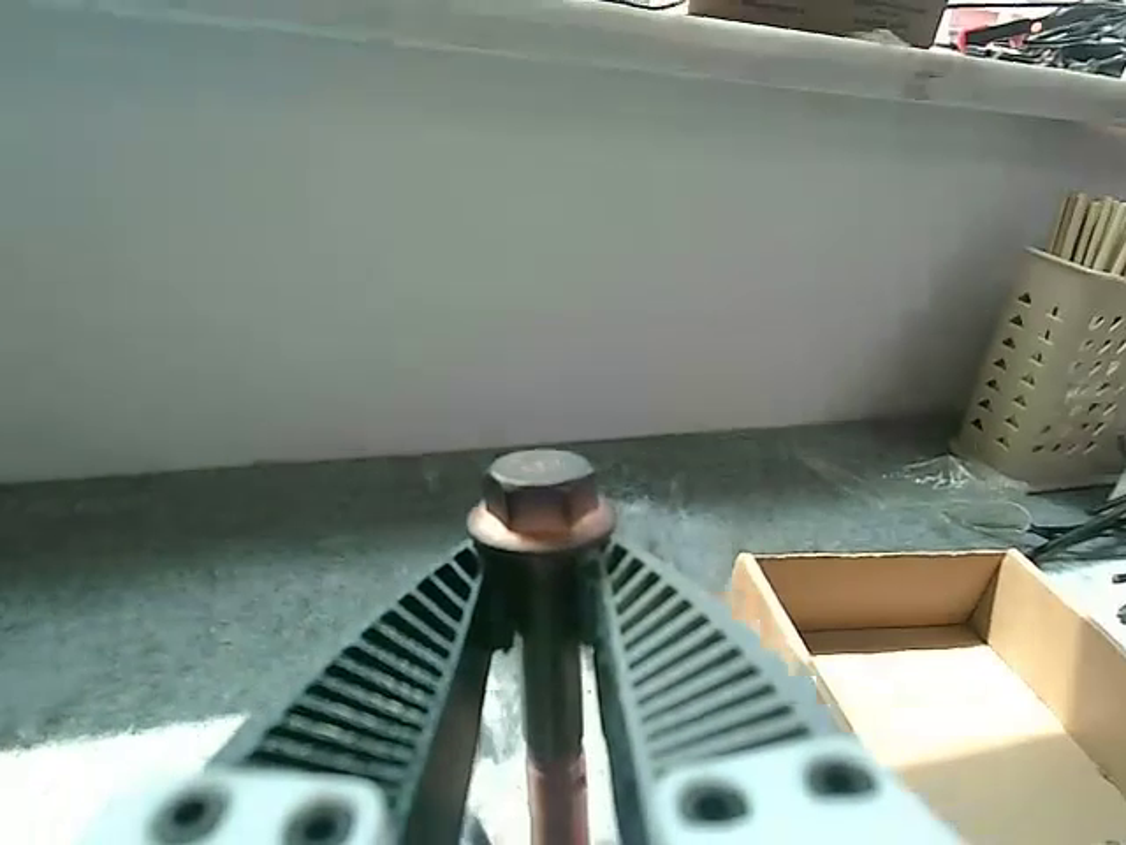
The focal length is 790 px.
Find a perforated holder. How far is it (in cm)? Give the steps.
Location: (1056, 377)
Edge pixels: (1025, 483), (1105, 274)
Size in the image = sqrt((1105 - 1025)**2 + (483 - 274)**2) = 224 px
True size ~ 15.1 cm
Distance = focal length * true size / size in the image = 790 * 15.1 / 224 = 53.3 cm
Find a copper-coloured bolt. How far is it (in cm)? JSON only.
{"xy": [541, 499], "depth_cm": 11.5}
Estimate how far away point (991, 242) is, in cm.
59.5
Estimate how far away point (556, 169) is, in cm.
46.0
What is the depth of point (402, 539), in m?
0.431
